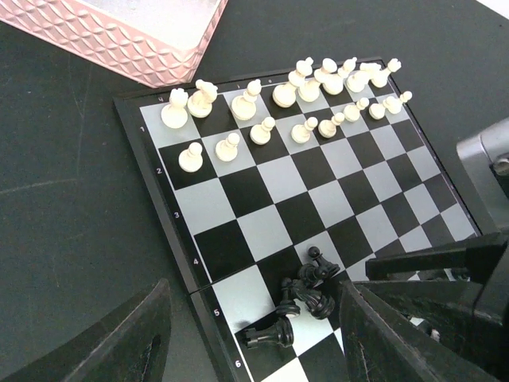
the black pawn @ x=280, y=333 distance to camera (m): 0.183
the pink tin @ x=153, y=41 distance to camera (m): 0.199
L/R of the pink tin w.r.t. gripper: left
sideways and up-down gripper shift to the black pawn @ x=280, y=333 (m): 0.013 right, 0.082 down
Image up/down needed from the tool axis for the pink tin: up
